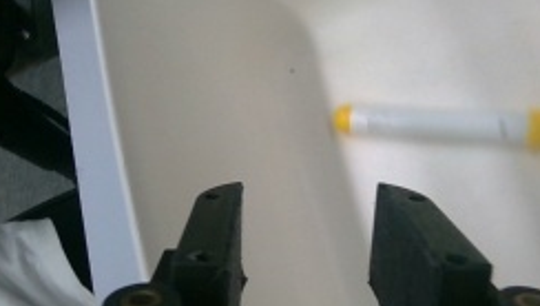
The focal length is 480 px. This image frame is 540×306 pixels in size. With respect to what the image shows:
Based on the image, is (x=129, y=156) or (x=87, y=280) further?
(x=87, y=280)

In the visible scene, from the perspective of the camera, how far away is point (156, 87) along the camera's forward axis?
16.0cm

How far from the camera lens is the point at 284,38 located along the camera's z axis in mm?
265

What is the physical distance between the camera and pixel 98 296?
0.29 meters

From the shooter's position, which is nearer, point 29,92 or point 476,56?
point 476,56

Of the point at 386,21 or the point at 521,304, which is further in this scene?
the point at 386,21

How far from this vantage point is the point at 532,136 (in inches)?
8.70

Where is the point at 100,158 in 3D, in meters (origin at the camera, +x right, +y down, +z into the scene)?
(-0.112, 0.004, 0.316)

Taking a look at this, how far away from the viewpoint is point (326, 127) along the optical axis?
0.26m

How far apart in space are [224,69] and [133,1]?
0.195 ft

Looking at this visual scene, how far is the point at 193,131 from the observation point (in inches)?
6.93

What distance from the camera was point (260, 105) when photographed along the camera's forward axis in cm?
24.0

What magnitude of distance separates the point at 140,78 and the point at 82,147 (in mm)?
192

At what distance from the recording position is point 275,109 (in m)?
0.25

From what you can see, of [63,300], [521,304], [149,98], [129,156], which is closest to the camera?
[521,304]

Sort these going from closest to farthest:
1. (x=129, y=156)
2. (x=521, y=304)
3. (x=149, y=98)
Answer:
1. (x=521, y=304)
2. (x=129, y=156)
3. (x=149, y=98)

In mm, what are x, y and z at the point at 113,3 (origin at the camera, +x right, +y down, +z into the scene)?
(-49, -47, 154)

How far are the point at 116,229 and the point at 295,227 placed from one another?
12.9cm

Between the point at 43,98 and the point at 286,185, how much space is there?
3.900 feet

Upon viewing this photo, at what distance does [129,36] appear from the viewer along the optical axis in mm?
156

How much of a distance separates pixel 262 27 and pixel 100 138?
14.0 cm

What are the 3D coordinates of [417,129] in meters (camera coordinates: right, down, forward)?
(0.073, -0.011, 0.243)

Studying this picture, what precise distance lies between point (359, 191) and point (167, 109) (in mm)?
121
